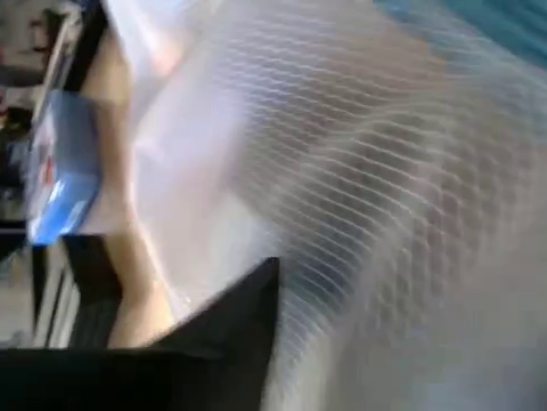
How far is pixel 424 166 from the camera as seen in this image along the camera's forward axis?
11.9 cm

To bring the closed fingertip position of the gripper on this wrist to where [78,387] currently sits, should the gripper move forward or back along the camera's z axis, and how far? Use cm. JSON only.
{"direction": "back", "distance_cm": 7.3}

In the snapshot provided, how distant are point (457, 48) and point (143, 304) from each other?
1.000ft

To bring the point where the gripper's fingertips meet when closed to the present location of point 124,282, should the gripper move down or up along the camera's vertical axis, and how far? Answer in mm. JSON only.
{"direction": "down", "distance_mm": 53}

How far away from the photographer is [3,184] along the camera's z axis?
2637 mm

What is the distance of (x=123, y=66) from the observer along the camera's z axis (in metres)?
0.40

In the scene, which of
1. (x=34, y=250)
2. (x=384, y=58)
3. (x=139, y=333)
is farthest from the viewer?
(x=34, y=250)

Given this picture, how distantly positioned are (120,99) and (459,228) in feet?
1.27

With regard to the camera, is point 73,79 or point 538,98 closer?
point 538,98

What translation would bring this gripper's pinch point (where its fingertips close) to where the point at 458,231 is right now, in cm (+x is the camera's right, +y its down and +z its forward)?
(4.0, -1.2, 0.4)

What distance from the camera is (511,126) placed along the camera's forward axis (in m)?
0.11

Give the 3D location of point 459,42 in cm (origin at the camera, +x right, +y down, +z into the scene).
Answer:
(6.5, -5.7, 12.4)

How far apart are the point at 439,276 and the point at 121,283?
0.32m

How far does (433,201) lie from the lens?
0.12 meters

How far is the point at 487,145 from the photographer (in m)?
0.11

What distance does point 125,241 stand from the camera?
0.36 m

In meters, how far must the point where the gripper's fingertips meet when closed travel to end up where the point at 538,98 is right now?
0.08

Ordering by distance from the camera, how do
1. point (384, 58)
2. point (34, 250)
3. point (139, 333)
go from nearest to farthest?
point (384, 58) → point (139, 333) → point (34, 250)

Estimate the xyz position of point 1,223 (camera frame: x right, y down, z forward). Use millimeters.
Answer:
(-1950, 128, 2792)

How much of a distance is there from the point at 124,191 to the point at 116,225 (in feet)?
0.12

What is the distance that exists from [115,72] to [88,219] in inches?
6.82

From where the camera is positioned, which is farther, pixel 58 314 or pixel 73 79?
pixel 73 79

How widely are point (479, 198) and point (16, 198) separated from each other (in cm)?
330.0

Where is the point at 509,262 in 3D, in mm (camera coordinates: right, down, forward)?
(71, 17, 104)

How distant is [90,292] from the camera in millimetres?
346

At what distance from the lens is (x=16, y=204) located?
284.1 cm
